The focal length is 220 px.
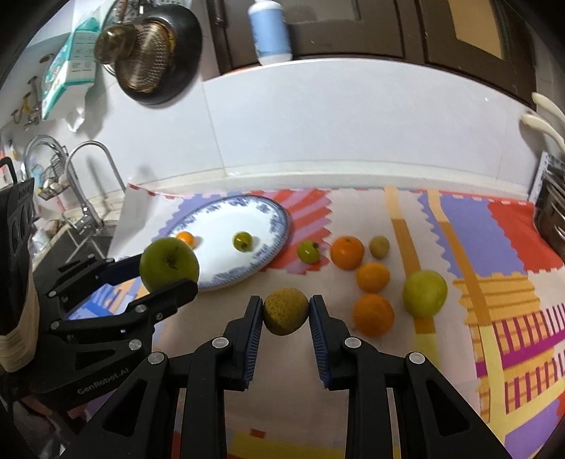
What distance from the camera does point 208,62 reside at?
288 mm

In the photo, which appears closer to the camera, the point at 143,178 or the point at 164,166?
the point at 164,166

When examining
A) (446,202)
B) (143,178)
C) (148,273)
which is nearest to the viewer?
(148,273)

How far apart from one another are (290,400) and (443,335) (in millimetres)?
165

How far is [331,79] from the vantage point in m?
0.264

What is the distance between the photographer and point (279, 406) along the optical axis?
0.149 m

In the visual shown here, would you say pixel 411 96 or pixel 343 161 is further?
pixel 343 161

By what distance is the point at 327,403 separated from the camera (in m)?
0.146

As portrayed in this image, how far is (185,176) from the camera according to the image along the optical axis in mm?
442

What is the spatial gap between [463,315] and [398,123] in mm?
301

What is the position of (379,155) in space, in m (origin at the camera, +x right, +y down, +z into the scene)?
(0.164, -0.153, 0.336)

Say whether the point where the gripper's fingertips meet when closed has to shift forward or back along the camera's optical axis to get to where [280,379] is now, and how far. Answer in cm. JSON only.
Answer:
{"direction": "forward", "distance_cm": 4.0}

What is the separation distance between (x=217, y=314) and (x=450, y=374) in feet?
0.846

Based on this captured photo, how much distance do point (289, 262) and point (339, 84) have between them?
11.16 inches

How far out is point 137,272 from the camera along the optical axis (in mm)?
152

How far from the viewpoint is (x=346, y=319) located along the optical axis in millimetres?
206

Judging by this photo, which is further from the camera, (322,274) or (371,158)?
(371,158)

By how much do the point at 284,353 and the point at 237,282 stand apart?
0.360 feet

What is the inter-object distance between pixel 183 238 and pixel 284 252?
15.6cm

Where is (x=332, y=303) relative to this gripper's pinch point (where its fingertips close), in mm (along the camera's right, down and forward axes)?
(49, 28, 94)

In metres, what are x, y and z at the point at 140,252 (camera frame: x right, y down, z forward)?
(-0.275, 0.018, 0.347)

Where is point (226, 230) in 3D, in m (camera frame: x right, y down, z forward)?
(-0.096, -0.020, 0.345)

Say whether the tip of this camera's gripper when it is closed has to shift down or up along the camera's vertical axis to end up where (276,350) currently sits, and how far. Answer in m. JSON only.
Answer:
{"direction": "down", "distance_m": 0.067}

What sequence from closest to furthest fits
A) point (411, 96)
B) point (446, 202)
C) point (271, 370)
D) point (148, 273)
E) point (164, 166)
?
point (148, 273) → point (271, 370) → point (411, 96) → point (446, 202) → point (164, 166)

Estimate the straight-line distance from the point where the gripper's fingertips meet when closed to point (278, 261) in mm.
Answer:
154

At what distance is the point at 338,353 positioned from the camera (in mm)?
70

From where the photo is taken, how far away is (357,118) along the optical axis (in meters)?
0.300
